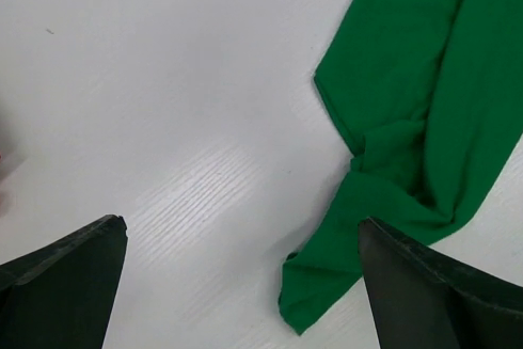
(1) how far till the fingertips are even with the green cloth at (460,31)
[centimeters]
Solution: 21.0 centimeters.
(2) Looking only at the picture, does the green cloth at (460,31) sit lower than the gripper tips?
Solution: No.
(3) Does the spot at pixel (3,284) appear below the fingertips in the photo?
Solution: Yes.
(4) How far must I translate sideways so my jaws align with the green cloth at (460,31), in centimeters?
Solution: Right 16.5 centimeters.
